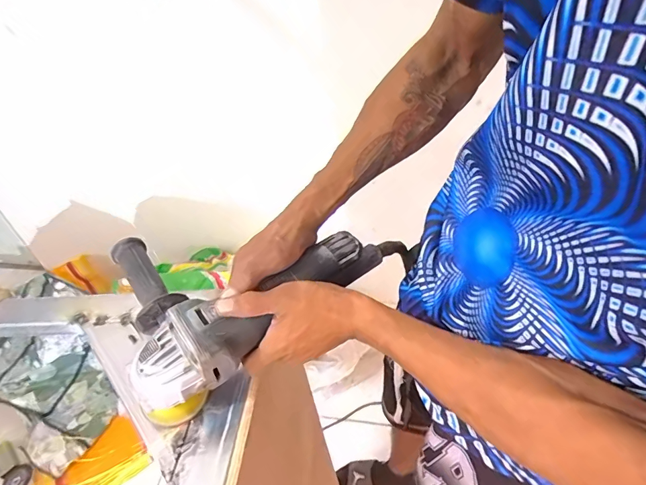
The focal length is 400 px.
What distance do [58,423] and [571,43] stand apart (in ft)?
4.91

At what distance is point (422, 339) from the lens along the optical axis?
0.33 meters

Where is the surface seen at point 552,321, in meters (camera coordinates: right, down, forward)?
(0.160, 0.055, 0.279)

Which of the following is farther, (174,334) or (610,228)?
(174,334)

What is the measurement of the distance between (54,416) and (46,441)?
0.09 m

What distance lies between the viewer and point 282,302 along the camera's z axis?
0.36 metres

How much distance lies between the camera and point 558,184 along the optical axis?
0.836ft

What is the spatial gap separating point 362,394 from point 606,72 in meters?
1.20

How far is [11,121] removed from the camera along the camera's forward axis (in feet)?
3.70

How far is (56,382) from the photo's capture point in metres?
1.26

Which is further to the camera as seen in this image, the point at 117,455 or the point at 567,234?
the point at 117,455

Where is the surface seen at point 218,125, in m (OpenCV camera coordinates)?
(-0.359, -0.403, 1.372)

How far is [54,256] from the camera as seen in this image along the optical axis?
1546mm

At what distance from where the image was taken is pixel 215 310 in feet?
1.17

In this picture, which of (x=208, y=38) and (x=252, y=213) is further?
(x=252, y=213)

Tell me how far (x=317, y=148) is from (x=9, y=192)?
1.17 meters

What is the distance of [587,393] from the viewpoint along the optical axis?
0.861ft

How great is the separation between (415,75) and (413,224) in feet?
3.06

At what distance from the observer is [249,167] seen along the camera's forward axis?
1.62 metres

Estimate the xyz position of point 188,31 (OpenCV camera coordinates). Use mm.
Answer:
(-342, -535, 1014)

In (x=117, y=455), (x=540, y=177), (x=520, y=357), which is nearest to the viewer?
(x=540, y=177)

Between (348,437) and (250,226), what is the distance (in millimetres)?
990

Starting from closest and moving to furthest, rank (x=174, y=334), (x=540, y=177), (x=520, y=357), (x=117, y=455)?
1. (x=540, y=177)
2. (x=520, y=357)
3. (x=174, y=334)
4. (x=117, y=455)
